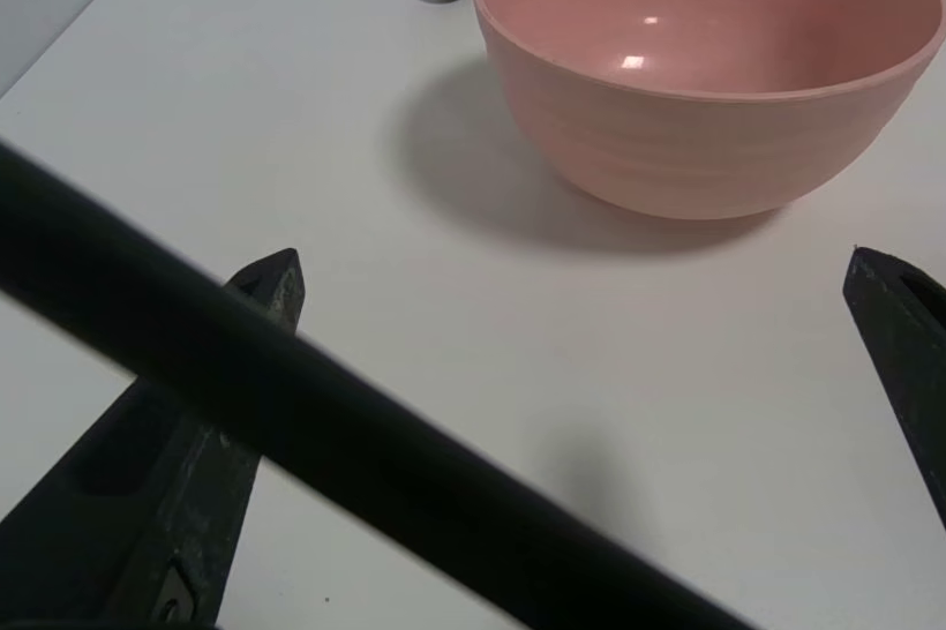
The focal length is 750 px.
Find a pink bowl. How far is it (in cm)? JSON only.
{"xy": [711, 58], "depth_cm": 31.0}
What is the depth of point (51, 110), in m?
0.338
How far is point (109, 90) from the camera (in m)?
0.348
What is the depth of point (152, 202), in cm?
28.7
